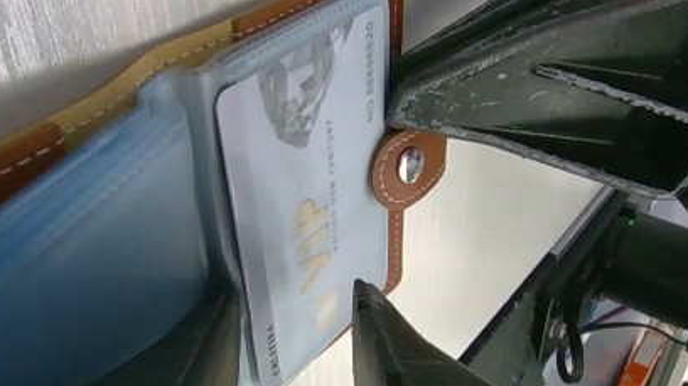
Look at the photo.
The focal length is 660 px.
If the card holder near (80, 273) gets towed away from the middle of the image, which side goes last, left or right?
right
Pulling the card holder near (80, 273) toward the side edge of the photo it's closest to: left or right?
left
